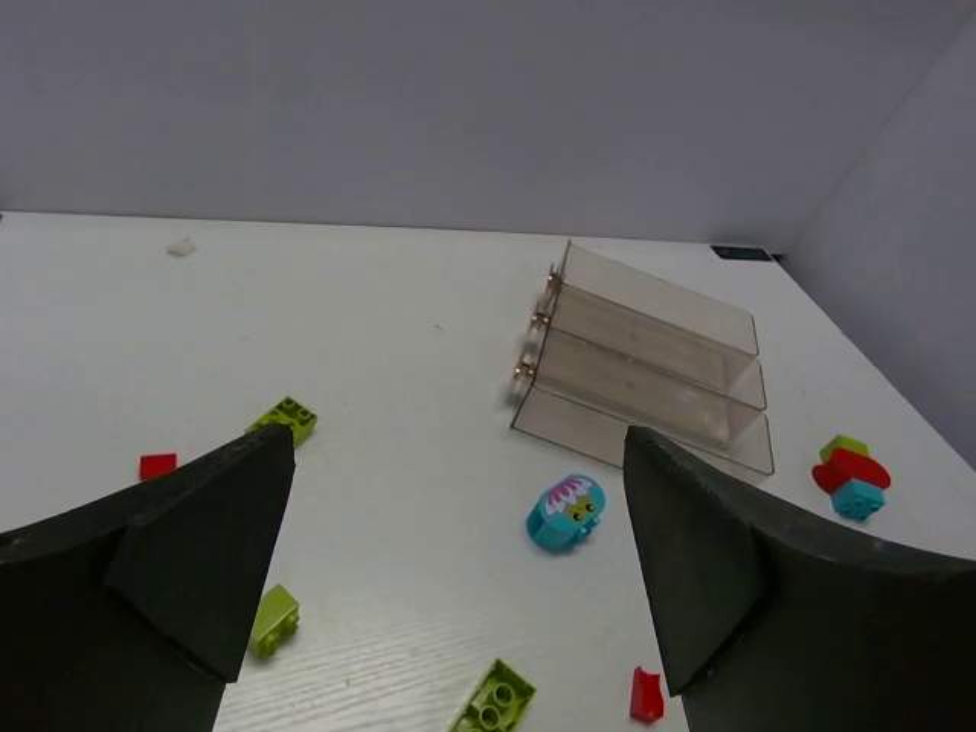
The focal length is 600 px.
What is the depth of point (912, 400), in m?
0.80
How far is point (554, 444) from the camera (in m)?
0.55
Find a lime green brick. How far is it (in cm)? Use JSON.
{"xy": [296, 412], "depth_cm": 47.8}
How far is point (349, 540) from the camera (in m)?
0.43
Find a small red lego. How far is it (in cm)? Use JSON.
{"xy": [645, 693], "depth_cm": 40.4}
